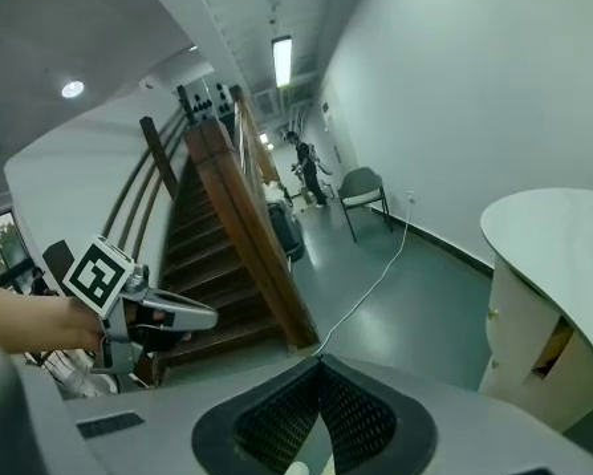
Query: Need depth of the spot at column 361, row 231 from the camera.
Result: 2.03 m
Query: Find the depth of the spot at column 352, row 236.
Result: 2.01 m
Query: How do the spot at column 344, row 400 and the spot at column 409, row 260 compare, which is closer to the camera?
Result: The spot at column 344, row 400
